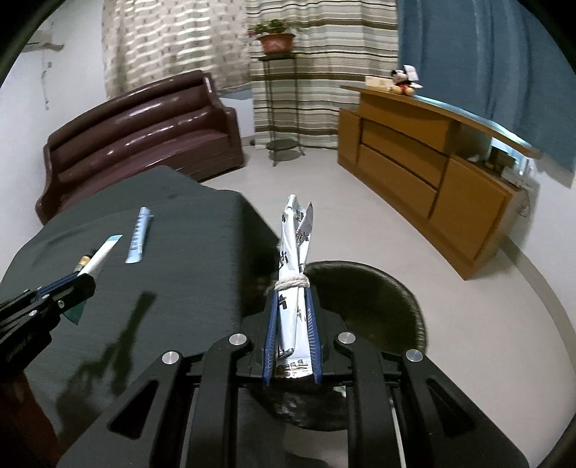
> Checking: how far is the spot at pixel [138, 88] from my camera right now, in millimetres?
The depth is 1309 millimetres.
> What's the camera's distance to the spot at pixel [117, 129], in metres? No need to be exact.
The depth is 1.35 metres.
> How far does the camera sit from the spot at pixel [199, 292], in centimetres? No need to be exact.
Looks like 19 centimetres.
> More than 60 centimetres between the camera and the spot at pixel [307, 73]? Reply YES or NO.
YES
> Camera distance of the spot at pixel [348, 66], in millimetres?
Maybe 1368 millimetres.
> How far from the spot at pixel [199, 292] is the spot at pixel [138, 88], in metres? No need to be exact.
~2.33 metres
